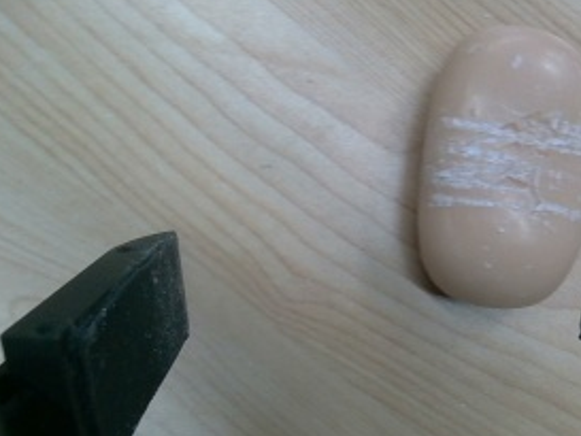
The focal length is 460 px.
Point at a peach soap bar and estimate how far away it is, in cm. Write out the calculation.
Pixel: (507, 169)
Opposite edges: (491, 304), (526, 27)
Apparent span = sqrt((526 - 491)**2 + (304 - 27)**2) = 279 px
Real span ~ 8.8 cm
Depth = focal length * real span / apparent span = 460 * 8.8 / 279 = 14.5 cm
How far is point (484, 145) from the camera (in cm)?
13.9
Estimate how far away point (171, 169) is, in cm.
15.3
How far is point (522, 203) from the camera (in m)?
0.140
